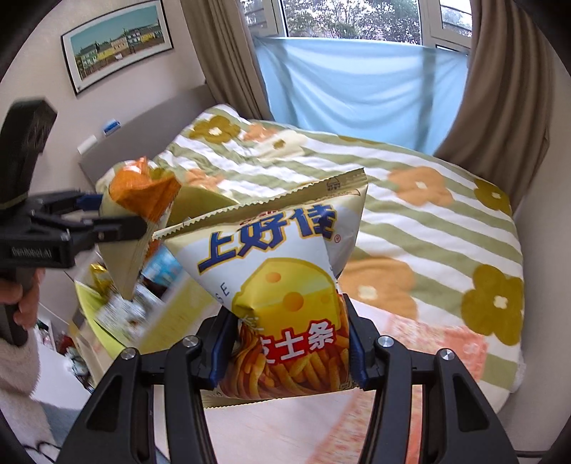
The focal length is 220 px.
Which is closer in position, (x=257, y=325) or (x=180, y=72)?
(x=257, y=325)

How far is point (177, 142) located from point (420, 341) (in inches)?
53.54

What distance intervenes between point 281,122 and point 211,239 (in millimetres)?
1631

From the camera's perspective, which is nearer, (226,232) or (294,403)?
(226,232)

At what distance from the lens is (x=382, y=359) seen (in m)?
0.07

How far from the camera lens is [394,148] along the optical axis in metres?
0.87

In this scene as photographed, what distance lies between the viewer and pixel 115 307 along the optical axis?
24.3cm

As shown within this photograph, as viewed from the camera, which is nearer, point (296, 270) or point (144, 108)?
point (296, 270)

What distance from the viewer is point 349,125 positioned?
3.967 ft

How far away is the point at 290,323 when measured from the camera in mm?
80

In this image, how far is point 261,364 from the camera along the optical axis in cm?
8.2

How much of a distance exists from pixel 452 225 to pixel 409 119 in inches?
30.56

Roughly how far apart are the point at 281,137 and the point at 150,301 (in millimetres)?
1006

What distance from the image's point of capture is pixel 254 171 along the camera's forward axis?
0.93 meters

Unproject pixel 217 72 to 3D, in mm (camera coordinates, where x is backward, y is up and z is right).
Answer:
(-1104, 1156, -473)

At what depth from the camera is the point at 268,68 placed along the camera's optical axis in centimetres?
114.2

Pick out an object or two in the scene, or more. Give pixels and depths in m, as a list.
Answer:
- cheese-stick bag (282, 286): 0.082 m

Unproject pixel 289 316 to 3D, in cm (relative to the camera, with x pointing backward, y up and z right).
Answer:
(-8.0, -2.8, 0.1)
